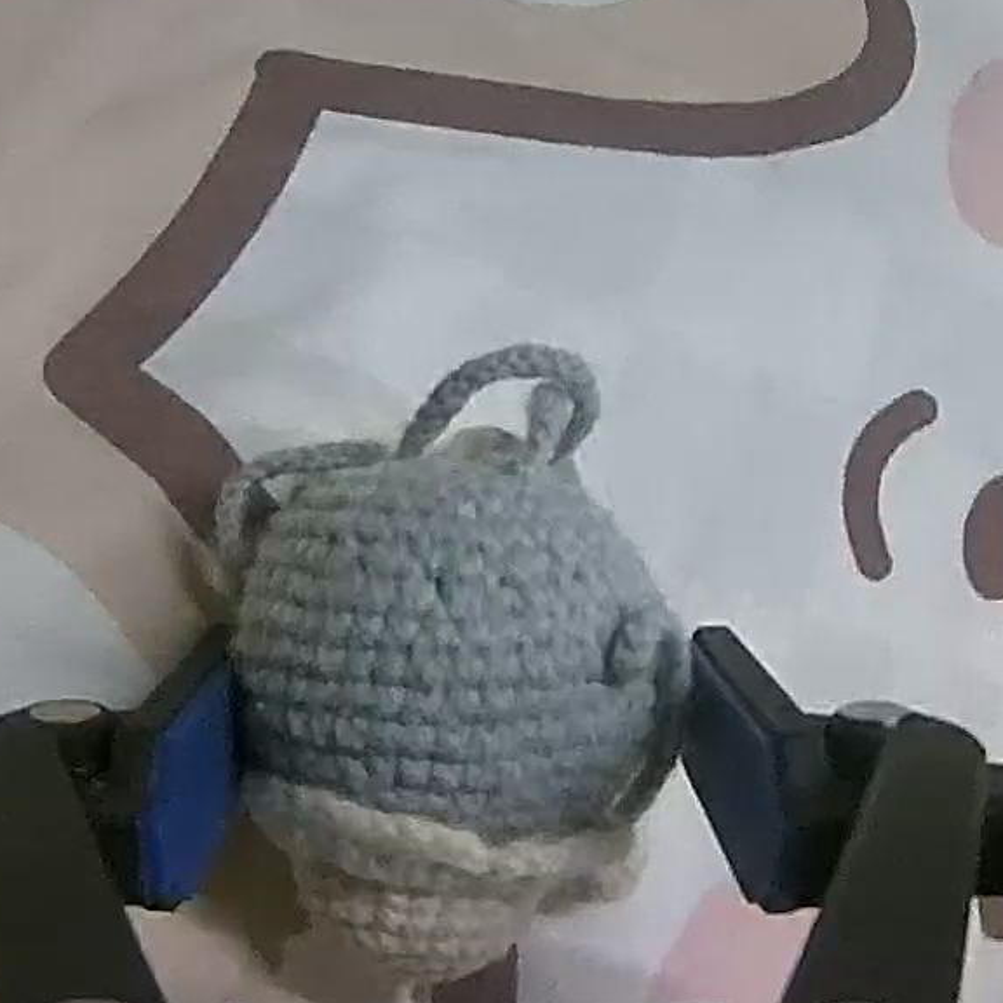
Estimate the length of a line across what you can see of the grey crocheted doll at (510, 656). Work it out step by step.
Actual size ≈ 4.6 cm
Edges: (246, 751), (663, 602)
Apparent size = √((663 − 246)² + (751 − 602)²) = 443 px
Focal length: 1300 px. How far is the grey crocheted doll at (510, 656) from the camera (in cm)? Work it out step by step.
Depth = focal length × actual size ÷ apparent size = 1300 × 4.6 ÷ 443 = 13.5 cm
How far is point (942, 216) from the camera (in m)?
0.24
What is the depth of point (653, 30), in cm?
23.6
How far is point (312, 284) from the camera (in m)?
0.20
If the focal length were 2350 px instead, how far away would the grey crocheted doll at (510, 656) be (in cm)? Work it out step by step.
Depth = focal length × actual size ÷ apparent size = 2350 × 4.6 ÷ 443 = 24.4 cm
